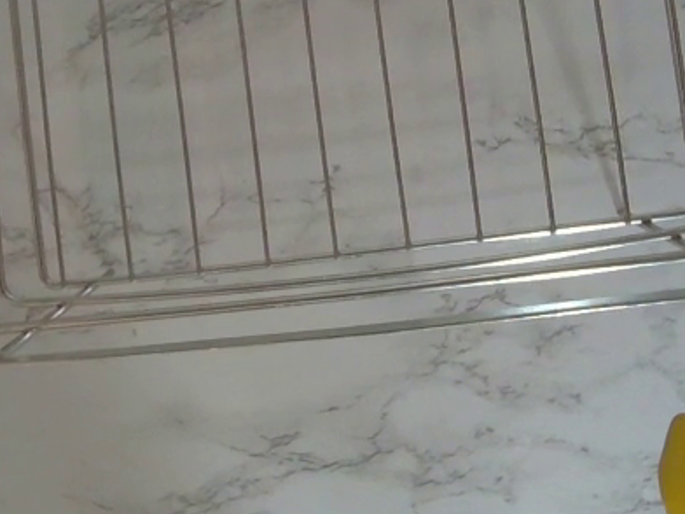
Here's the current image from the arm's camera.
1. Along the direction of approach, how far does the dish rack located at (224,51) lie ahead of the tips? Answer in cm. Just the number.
24.9
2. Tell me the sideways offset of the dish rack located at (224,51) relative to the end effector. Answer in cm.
4.6 to the left
